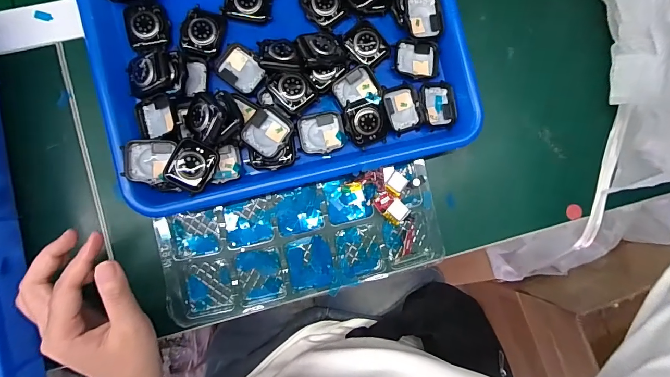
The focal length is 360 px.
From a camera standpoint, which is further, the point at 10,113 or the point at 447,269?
the point at 447,269

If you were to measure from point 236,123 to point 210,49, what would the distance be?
81 mm

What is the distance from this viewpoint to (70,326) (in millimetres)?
256

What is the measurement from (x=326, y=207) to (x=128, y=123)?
191 millimetres

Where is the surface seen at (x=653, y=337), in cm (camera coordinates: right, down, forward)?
(20.9, 9.8, 23.4)

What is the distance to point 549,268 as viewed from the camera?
74.9cm

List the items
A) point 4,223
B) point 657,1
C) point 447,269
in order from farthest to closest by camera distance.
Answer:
point 447,269 → point 657,1 → point 4,223

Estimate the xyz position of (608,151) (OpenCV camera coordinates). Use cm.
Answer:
(28.6, -3.8, 37.4)

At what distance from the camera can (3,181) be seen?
31.0cm

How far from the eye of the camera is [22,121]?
324 mm

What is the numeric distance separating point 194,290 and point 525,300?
0.706m

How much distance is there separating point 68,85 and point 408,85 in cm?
31.8

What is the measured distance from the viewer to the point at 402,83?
0.338 metres

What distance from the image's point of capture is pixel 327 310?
48.6cm

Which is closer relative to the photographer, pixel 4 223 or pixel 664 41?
pixel 4 223

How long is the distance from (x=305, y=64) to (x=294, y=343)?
339 mm

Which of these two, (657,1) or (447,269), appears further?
(447,269)

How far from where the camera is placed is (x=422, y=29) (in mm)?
338

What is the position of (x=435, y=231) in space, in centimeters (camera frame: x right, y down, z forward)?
(9.9, 4.3, 35.4)

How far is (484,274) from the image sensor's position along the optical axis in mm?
790

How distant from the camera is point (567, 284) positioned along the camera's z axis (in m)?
0.692

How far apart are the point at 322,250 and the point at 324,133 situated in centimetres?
11.2

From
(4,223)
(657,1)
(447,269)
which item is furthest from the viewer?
(447,269)
